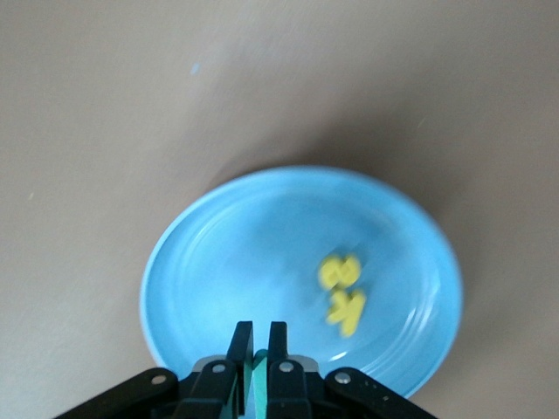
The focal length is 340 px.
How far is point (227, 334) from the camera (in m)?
0.235
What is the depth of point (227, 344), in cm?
23.7
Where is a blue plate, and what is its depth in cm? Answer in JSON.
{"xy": [241, 255], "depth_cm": 21.5}
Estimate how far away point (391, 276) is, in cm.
21.7
